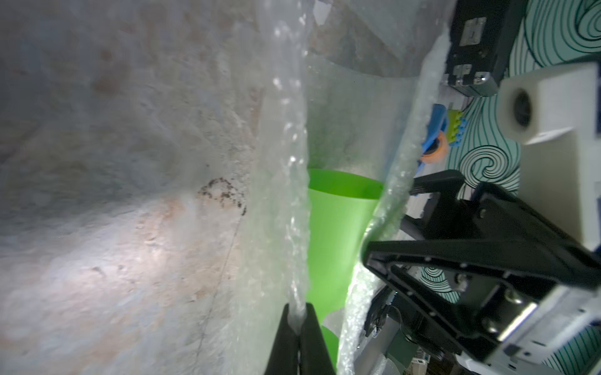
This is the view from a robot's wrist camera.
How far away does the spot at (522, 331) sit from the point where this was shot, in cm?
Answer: 10.1 centimeters
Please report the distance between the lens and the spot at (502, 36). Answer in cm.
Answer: 29.2 centimeters
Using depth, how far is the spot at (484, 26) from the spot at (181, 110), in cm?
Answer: 41.2 centimeters
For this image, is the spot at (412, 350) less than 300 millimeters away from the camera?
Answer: nope
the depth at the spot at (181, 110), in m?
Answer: 0.107 meters
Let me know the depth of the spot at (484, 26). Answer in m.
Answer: 0.294 meters
